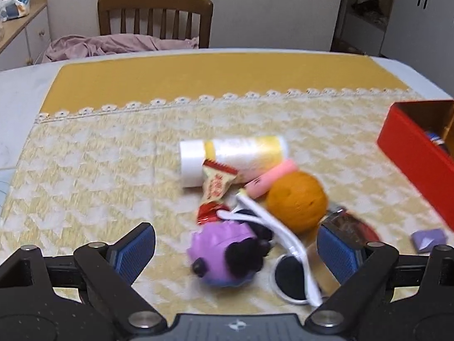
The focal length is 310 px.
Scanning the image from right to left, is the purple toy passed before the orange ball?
no

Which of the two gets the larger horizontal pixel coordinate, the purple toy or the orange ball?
the orange ball

